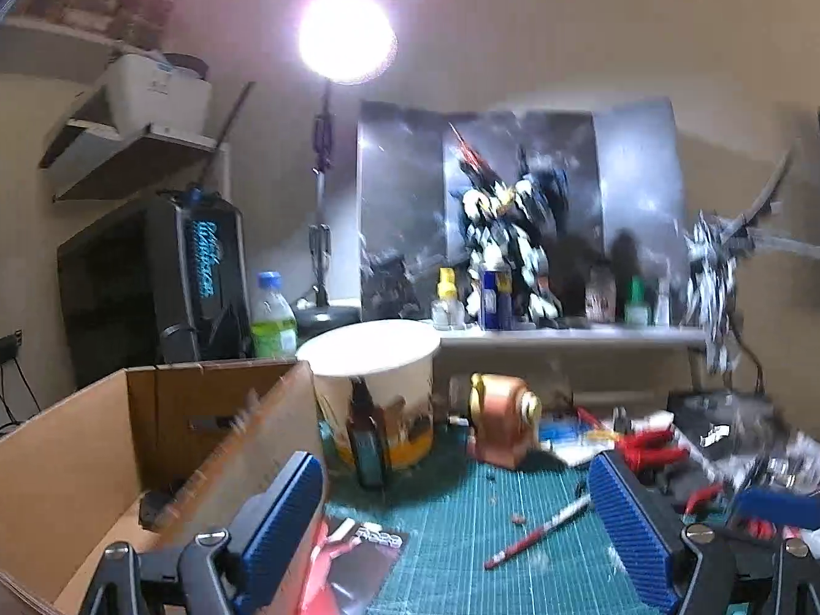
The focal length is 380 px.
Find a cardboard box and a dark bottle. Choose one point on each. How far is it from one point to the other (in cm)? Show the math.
Cardboard box: pixel (135, 443), depth ≈ 34.2 cm
Dark bottle: pixel (367, 427), depth ≈ 37.3 cm
Difference in the image plane ≈ 31.7 cm
Depth difference = 37.3 - 34.2 = 3.1 cm
Total distance = √(difference in the image plane² + depth difference²) = √(31.7² + 3.1²) = 31.9 cm
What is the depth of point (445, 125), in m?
0.608
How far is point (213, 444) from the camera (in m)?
0.371
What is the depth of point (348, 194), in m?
0.582
